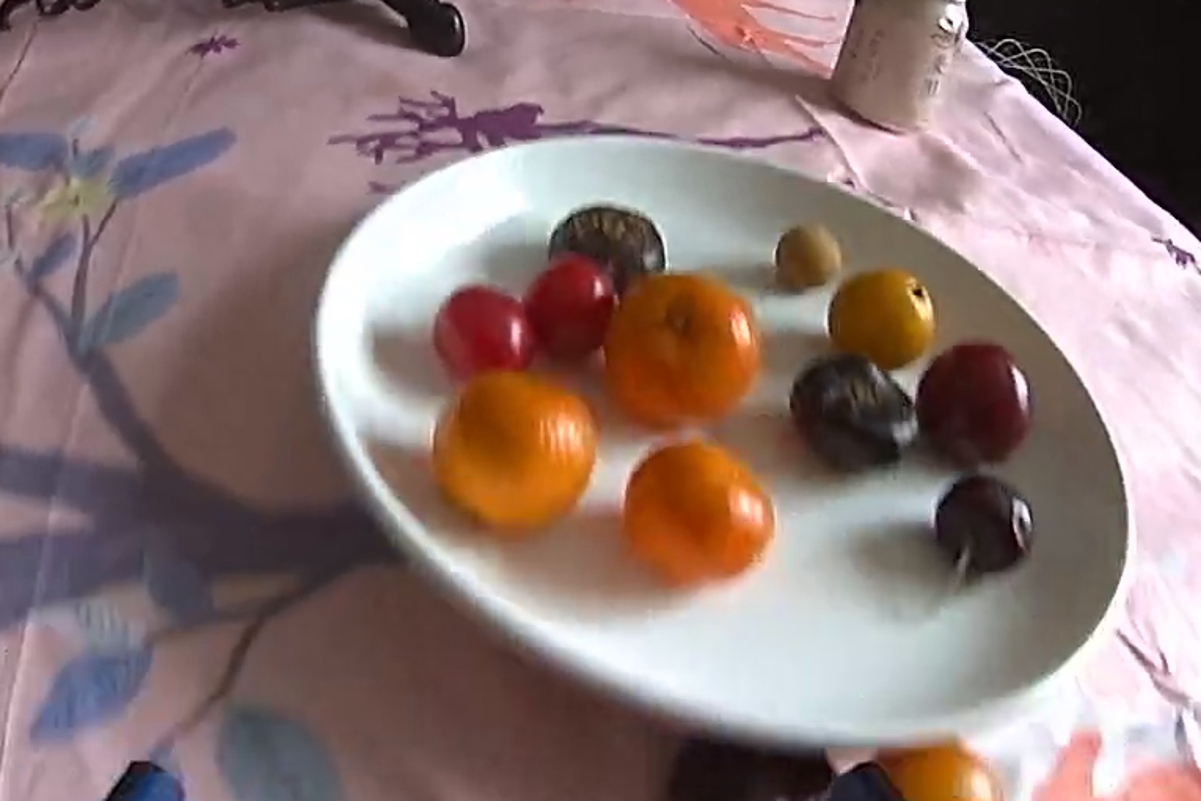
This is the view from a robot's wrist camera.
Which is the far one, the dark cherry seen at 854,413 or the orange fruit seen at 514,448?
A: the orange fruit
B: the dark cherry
B
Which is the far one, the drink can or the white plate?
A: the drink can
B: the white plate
A
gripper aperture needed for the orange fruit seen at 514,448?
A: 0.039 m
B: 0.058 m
A
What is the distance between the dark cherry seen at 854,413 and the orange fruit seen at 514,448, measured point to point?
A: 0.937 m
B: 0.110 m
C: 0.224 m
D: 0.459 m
B
